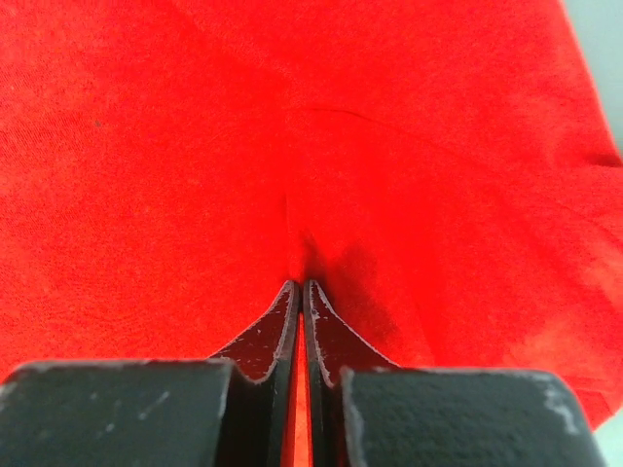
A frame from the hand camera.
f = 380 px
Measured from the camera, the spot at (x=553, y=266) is 6.4 in away.
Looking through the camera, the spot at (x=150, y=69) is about 4.6 in away.
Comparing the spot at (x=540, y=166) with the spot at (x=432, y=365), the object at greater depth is the spot at (x=432, y=365).
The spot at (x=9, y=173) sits 4.9 in from the camera.
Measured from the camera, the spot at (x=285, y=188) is 5.4 in away.
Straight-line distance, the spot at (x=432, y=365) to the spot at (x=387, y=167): 3.7 in.
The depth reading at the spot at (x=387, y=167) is 5.5 in.
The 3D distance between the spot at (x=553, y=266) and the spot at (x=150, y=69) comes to 6.8 in.
